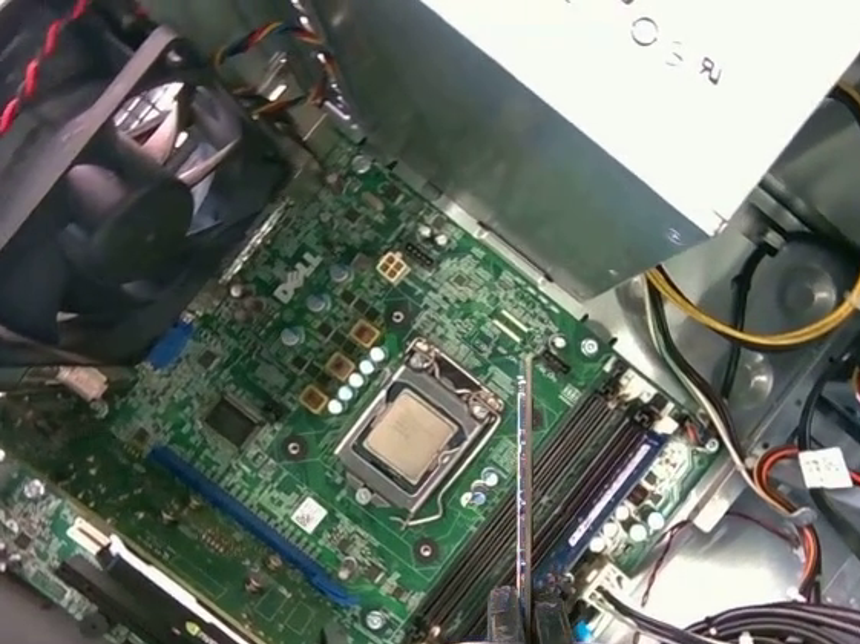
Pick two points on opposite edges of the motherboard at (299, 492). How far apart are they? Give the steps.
True size ~ 24.1 cm
Opposite edges: (119, 629), (553, 301)
Size in the image = sqrt((553 - 119)**2 + (629 - 301)**2) = 544 px
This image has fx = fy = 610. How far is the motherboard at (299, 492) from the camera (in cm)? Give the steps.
Distance = focal length * true size / size in the image = 610 * 24.1 / 544 = 27.0 cm
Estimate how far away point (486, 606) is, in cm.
27.1
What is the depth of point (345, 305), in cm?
27.3
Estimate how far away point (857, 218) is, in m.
0.26
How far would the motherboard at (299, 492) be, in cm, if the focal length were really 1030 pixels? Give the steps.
Distance = focal length * true size / size in the image = 1030 * 24.1 / 544 = 45.6 cm
